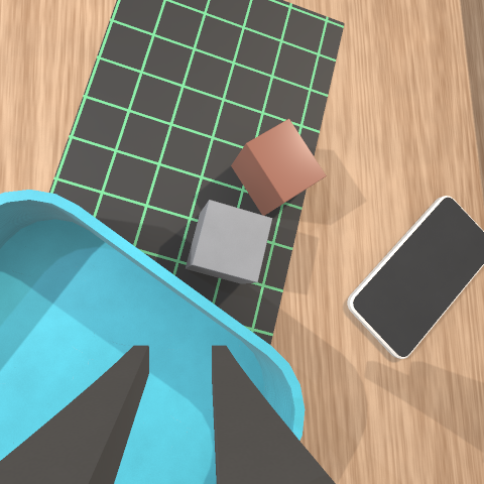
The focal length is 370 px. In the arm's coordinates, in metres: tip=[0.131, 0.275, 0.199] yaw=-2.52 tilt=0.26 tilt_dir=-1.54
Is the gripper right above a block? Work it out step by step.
Block: pixel (229, 243)
Where the gripper would land: (164, 324)
Offset right in the image ≈ 0.046 m
Offset up in the image ≈ 0.064 m
Image right, in the arm's axes = (cos(yaw), sin(yaw)) = (cos(-2.52), sin(-2.52)) = (-0.813, -0.582)
Image up, in the arm's axes = (-sin(yaw), cos(yaw)) = (0.582, -0.813)
Move = offset right × image right + offset up × image up = 0.046 × (-0.813, -0.582) + 0.064 × (0.582, -0.813) = (0.000, -0.079) m
Goal = tip + move = (0.131, 0.275) + (0.000, -0.079) = (0.131, 0.196) m
Distance to move = √(0.000² + (-0.079)²) = 0.079 m
Lined up (within 0.02 m)? 0.079 ≥ 0.02, so no
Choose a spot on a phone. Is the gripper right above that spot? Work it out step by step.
Phone: pixel (420, 276)
Where the gripper would land: (164, 324)
Offset right in the image ≈ 0.243 m
Offset up in the image ≈ 0.042 m
Image right, in the arm's axes = (cos(yaw), sin(yaw)) = (cos(-2.52), sin(-2.52)) = (-0.813, -0.582)
Image up, in the arm's axes = (-sin(yaw), cos(yaw)) = (0.582, -0.813)
Move = offset right × image right + offset up × image up = 0.243 × (-0.813, -0.582) + 0.042 × (0.582, -0.813) = (-0.173, -0.176) m
Goal = tip + move = (0.131, 0.275) + (-0.173, -0.176) = (-0.042, 0.099) m
Distance to move = √((-0.173)² + (-0.176)²) = 0.247 m
Lined up (within 0.02 m)? 0.247 ≥ 0.02, so no
